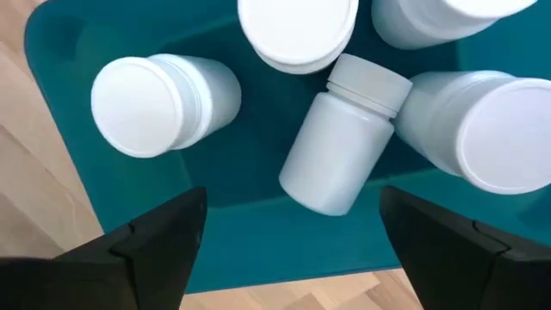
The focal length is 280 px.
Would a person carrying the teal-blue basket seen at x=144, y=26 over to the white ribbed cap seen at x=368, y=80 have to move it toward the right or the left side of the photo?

Right.

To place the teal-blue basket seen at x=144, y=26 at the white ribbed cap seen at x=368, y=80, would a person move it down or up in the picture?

Down.

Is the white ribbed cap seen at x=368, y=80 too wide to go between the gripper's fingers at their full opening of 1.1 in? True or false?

False.

